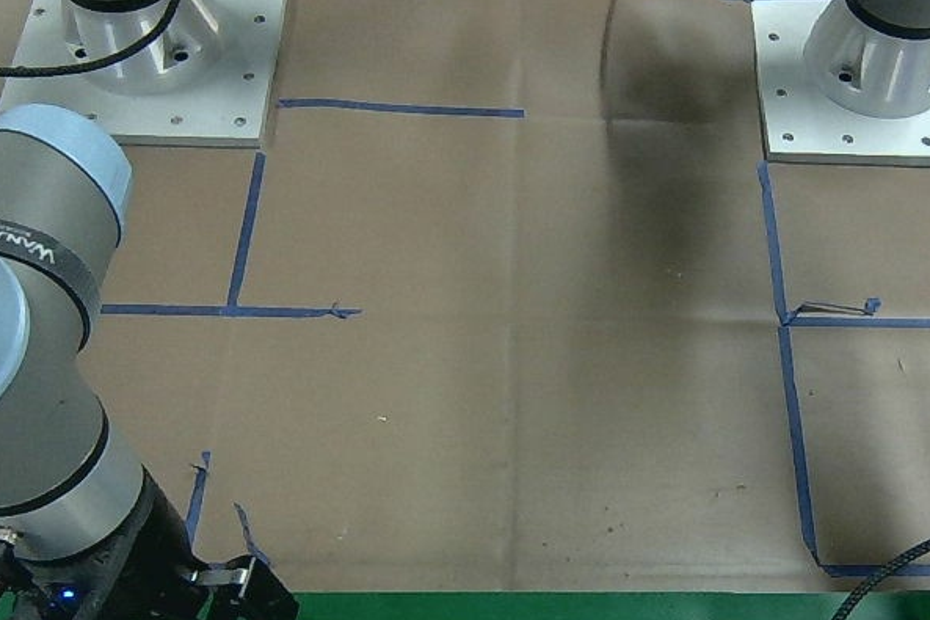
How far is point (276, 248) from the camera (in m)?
0.995
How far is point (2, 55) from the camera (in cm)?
109.7
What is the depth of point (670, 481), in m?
0.903
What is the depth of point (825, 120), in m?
1.088
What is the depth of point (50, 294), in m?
0.486
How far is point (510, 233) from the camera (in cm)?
102.1
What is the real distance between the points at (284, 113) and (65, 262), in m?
0.624
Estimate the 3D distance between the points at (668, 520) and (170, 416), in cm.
42.1
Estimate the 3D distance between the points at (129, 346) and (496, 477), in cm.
34.2
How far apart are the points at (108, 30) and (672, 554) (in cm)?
70.4
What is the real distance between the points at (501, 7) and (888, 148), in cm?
43.2
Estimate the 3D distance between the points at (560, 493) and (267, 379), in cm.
27.4
